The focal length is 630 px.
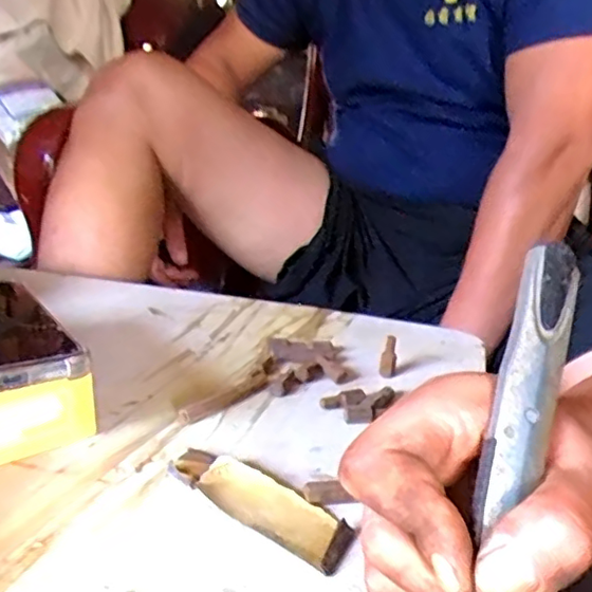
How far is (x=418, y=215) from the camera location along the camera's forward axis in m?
0.789

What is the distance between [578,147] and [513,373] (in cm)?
55.3

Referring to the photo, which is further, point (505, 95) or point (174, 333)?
point (505, 95)

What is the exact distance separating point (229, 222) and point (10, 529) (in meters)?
0.563

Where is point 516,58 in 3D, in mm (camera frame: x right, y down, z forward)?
(239, -258, 679)

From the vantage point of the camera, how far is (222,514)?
29.8 cm

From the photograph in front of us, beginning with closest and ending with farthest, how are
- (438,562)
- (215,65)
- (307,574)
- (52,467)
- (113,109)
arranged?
(438,562)
(307,574)
(52,467)
(113,109)
(215,65)

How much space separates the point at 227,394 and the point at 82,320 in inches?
7.36

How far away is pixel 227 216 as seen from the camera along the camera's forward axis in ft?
2.654

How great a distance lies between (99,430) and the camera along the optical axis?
36.3cm

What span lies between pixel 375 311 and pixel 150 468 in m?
0.523

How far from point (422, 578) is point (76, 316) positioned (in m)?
0.416

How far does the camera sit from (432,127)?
2.475 feet

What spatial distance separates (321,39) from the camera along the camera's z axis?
2.792 ft

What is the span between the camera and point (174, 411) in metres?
0.382

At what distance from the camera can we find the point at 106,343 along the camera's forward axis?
0.480 meters

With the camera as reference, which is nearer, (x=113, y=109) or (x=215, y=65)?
(x=113, y=109)

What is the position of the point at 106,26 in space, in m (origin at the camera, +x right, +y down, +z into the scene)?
(-0.459, -0.651, 1.514)

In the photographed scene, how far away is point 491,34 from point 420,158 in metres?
0.158

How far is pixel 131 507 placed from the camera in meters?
0.302

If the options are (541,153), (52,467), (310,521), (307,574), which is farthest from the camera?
(541,153)

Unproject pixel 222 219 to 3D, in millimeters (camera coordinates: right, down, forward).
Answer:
(-95, -99, 808)

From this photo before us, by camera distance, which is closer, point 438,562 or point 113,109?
point 438,562
